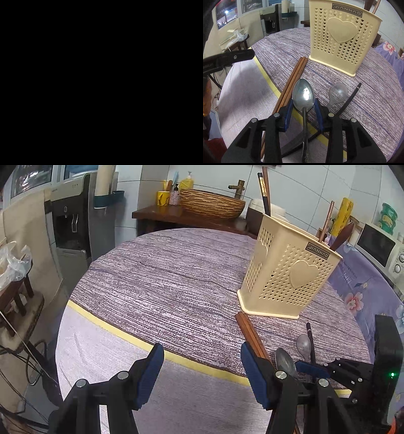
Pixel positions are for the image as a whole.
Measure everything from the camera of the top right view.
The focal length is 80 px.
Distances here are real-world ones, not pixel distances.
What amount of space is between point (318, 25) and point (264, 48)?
22.7cm

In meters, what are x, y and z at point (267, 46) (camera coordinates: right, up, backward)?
(-0.141, 0.136, -0.256)

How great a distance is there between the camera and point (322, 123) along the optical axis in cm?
6.6

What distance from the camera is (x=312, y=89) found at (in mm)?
132

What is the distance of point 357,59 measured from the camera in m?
0.128

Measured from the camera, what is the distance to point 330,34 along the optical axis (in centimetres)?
12.5

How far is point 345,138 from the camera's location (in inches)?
3.35

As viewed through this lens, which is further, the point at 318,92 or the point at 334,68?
the point at 334,68

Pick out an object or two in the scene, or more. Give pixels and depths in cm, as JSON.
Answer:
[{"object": "steel spoon", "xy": [303, 94], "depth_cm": 11.9}]

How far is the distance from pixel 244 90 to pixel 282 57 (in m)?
0.136

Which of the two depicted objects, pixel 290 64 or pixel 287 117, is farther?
pixel 290 64

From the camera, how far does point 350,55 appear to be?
0.439ft

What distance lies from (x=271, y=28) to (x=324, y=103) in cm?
108.6

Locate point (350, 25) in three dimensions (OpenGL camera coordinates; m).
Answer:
(0.078, 0.095, -0.088)

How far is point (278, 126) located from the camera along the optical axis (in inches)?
2.49

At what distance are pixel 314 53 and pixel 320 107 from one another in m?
0.136

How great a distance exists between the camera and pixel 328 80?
15.9cm
